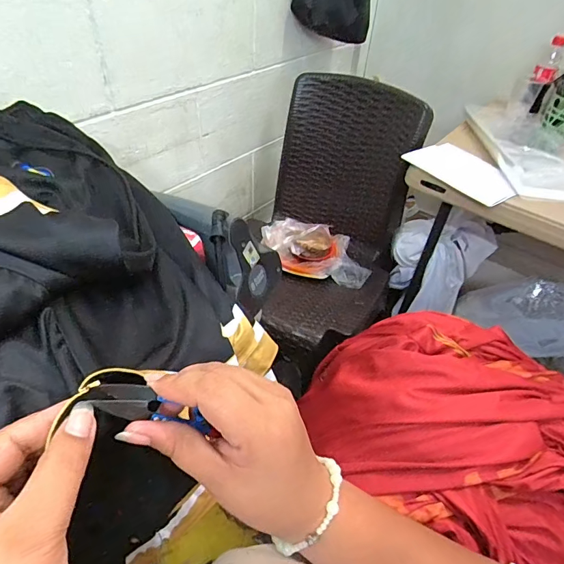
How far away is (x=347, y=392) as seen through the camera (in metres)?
0.558

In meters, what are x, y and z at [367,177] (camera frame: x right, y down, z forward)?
(0.214, -0.264, 1.032)

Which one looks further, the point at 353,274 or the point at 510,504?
the point at 353,274

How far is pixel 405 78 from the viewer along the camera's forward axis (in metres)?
1.247

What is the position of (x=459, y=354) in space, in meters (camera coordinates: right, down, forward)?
(0.247, 0.100, 0.570)

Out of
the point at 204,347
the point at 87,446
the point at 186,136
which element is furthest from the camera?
the point at 186,136

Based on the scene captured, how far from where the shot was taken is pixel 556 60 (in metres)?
1.007

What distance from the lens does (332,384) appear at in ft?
1.915

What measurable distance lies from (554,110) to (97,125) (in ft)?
3.501

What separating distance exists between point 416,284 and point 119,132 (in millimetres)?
754

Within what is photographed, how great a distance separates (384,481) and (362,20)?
1056 millimetres

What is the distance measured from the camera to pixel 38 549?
0.174 m

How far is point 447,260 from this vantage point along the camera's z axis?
39.47 inches

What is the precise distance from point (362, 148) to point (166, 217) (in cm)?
71.1

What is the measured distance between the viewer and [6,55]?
0.589 m

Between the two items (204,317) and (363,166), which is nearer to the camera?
(204,317)

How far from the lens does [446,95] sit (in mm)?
1155

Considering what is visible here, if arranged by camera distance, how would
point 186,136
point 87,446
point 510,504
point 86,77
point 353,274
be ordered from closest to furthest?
1. point 87,446
2. point 510,504
3. point 86,77
4. point 186,136
5. point 353,274

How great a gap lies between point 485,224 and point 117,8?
948 mm

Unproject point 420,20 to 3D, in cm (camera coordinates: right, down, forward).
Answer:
(40.3, -75.8, 118.7)

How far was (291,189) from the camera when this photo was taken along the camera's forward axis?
3.720 ft

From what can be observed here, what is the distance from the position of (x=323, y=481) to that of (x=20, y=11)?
719 mm
